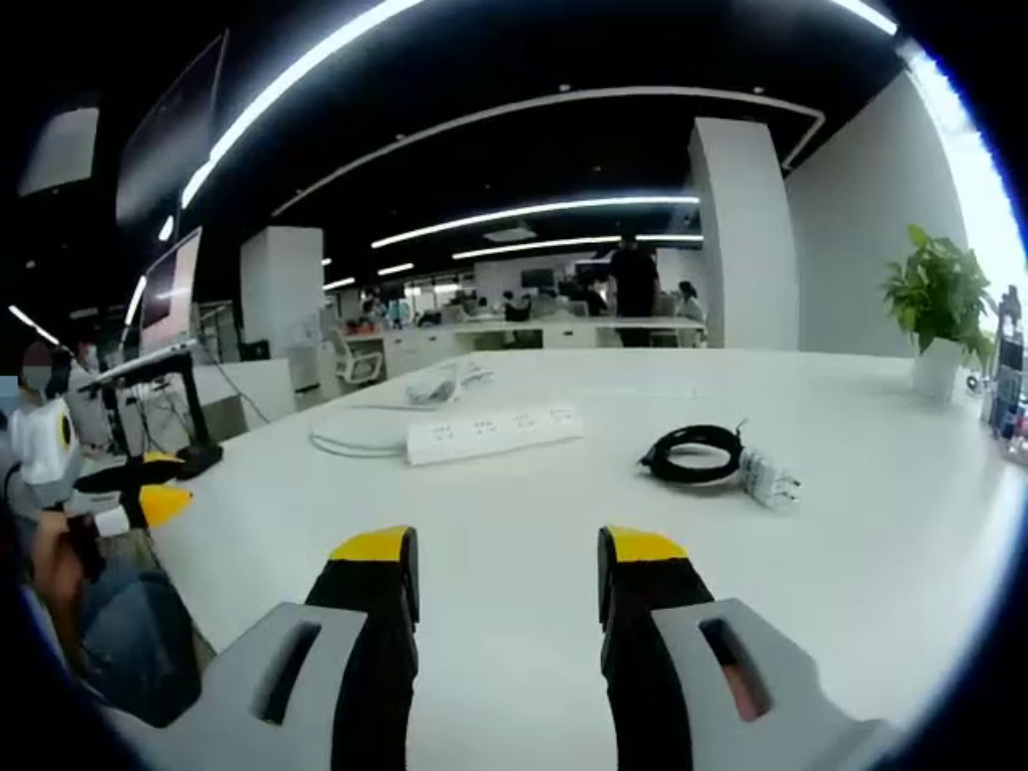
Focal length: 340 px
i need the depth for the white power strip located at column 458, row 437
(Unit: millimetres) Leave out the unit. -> 361
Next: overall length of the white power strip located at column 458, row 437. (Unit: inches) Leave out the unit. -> 8
